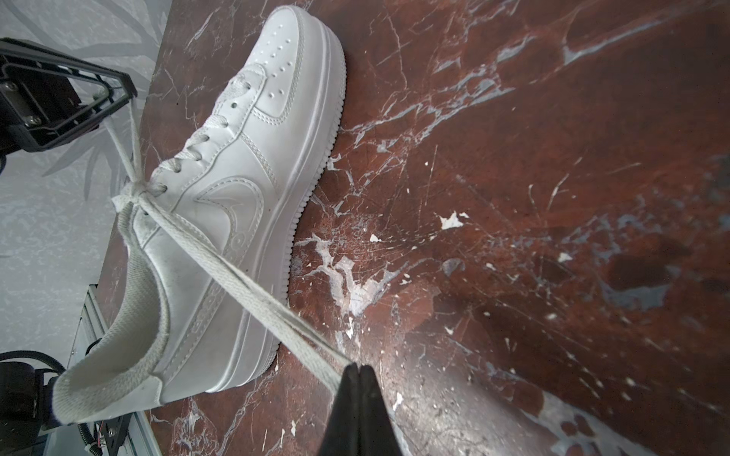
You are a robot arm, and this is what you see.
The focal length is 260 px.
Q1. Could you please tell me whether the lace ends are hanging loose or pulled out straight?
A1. Pulled out straight

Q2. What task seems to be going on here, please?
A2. Tying a shoelace

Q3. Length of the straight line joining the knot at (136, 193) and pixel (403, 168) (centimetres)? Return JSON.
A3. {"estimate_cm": 15.4}

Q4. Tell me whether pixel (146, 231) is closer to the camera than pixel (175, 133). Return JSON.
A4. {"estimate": true}

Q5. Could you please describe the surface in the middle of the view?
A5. Reddish-brown marble-patterned surface

